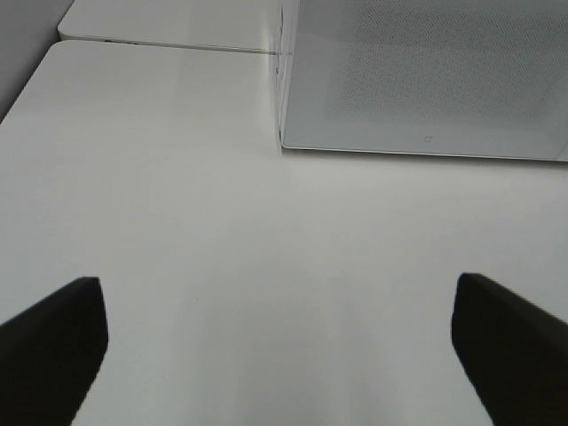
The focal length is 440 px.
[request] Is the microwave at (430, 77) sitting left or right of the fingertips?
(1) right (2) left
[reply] 1
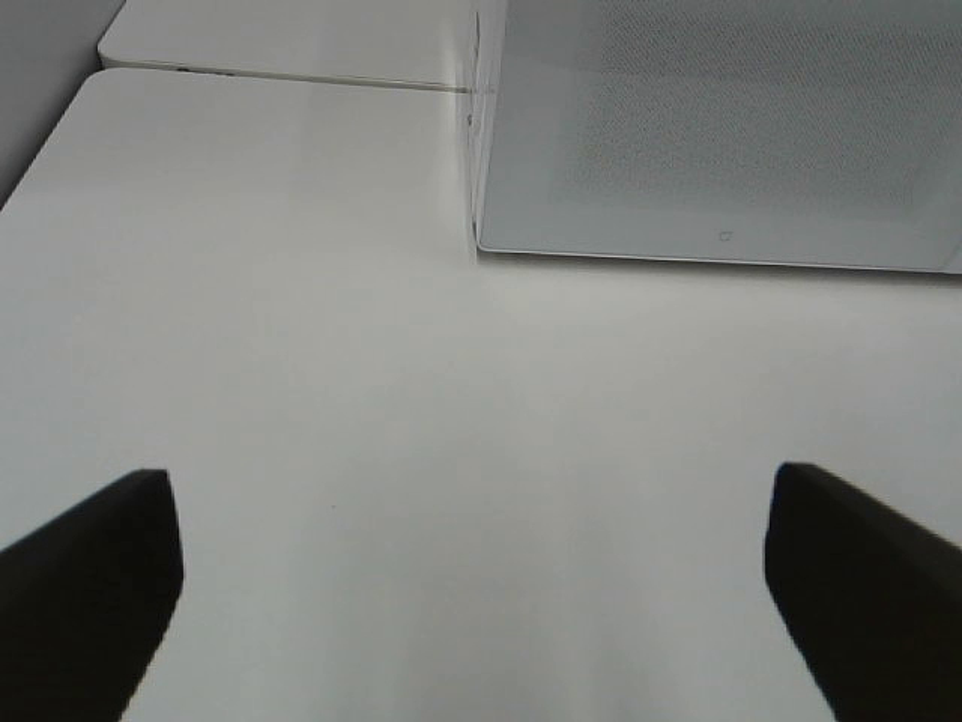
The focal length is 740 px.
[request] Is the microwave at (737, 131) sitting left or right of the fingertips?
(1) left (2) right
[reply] 2
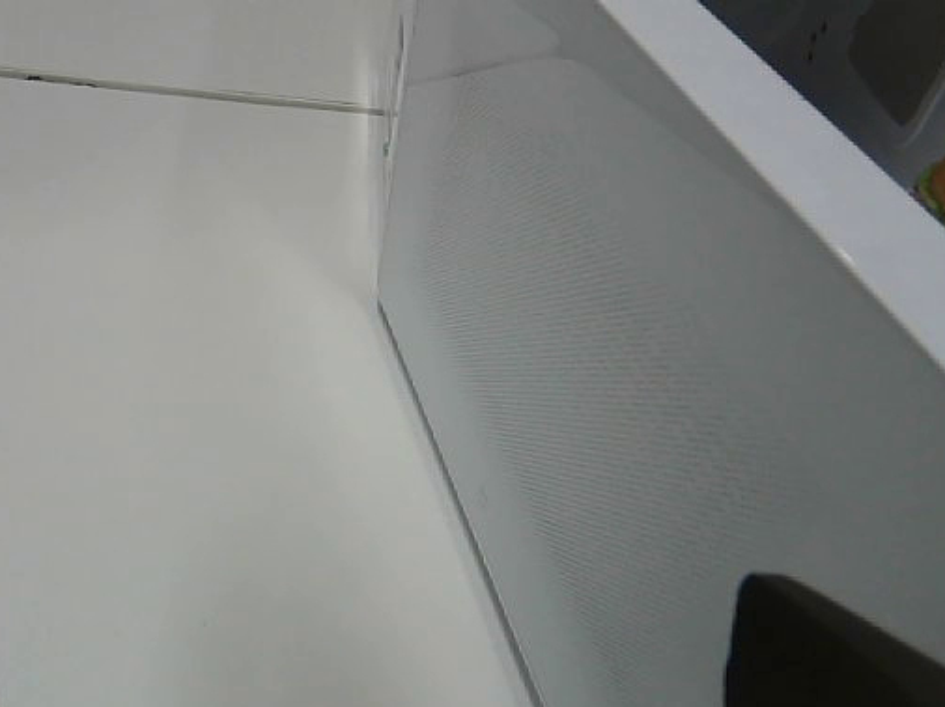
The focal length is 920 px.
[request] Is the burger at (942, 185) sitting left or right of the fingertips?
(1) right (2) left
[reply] 1
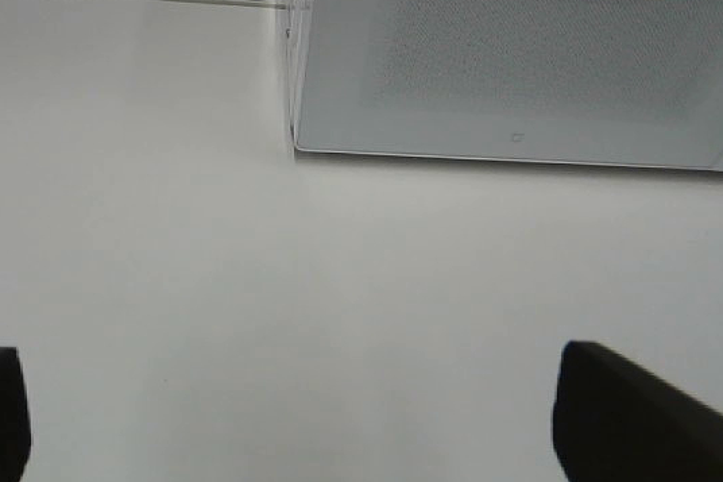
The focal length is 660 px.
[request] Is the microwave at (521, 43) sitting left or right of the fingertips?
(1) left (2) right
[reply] 2
